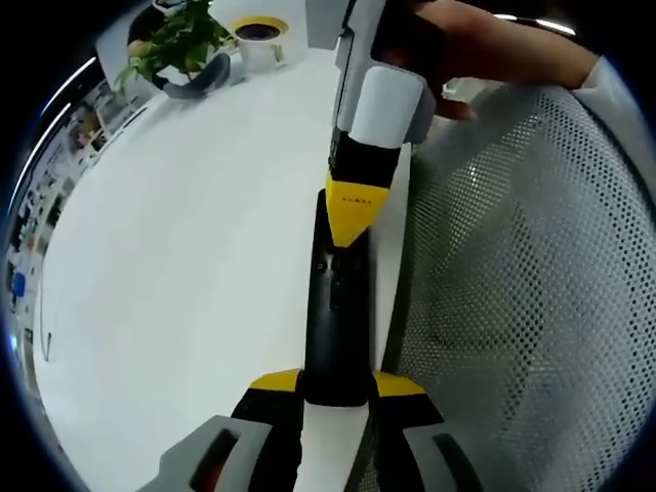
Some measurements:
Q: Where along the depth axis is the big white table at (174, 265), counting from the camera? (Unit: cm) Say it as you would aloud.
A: Fifteen centimetres.
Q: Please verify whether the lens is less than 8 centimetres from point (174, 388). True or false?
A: False.
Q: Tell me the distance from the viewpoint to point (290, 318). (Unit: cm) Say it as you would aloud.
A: Fourteen centimetres.
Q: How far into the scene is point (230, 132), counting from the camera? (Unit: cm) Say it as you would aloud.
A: Twenty-three centimetres.
